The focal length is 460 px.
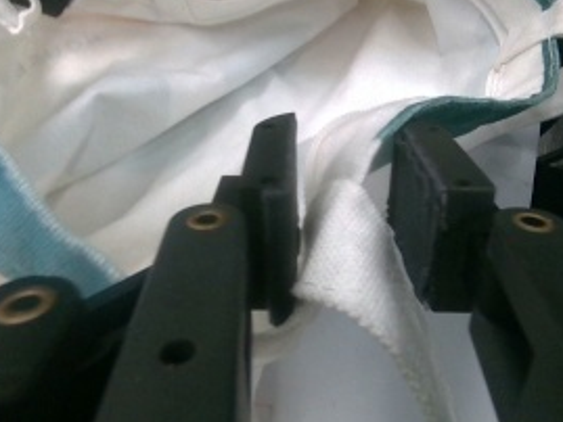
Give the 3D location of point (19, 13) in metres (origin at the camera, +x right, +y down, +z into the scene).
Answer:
(-0.126, -0.096, 0.225)

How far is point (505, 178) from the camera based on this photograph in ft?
0.78

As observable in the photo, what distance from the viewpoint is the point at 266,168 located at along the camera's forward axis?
9.3 cm

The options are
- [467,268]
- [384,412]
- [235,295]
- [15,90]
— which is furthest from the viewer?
[15,90]

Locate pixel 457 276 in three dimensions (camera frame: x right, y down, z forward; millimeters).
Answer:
(34, 13, 86)

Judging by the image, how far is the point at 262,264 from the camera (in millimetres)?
87

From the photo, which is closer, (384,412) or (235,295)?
(235,295)

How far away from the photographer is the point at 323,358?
0.20m

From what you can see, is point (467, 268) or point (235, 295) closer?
point (235, 295)

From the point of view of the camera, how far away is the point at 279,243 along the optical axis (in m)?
0.09

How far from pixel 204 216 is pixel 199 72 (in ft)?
0.58

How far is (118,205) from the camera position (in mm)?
232

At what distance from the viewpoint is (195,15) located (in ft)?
0.79

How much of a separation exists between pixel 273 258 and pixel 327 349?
0.437 feet

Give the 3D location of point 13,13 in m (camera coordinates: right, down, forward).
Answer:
(-0.128, -0.095, 0.223)

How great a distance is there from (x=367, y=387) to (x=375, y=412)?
0.01 m

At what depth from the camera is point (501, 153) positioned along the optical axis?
246mm

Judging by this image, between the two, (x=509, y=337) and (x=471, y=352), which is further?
(x=471, y=352)

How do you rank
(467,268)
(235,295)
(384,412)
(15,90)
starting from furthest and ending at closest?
(15,90)
(384,412)
(467,268)
(235,295)

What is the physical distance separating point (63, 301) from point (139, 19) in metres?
0.23

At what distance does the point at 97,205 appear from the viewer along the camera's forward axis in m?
0.23

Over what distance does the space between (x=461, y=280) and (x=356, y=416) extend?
12.9cm
